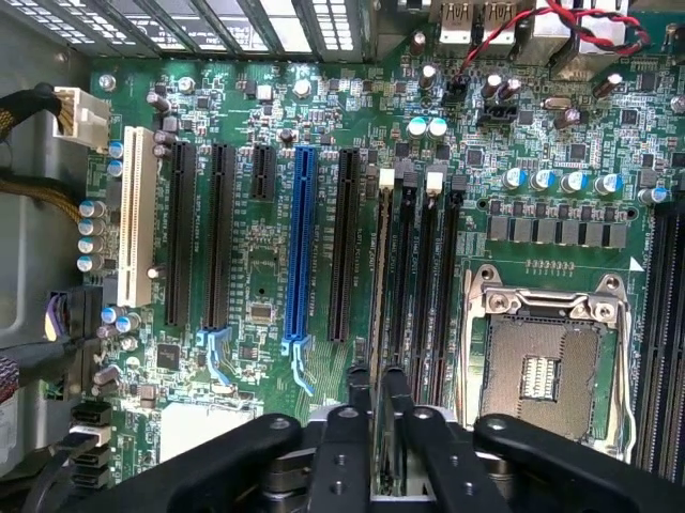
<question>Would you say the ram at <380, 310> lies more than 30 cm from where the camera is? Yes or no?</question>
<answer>No</answer>
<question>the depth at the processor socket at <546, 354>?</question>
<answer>Approx. 19.3 cm</answer>
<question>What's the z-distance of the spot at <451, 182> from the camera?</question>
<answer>Approx. 18.2 cm</answer>
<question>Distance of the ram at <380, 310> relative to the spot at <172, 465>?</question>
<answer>Approx. 13.0 cm</answer>
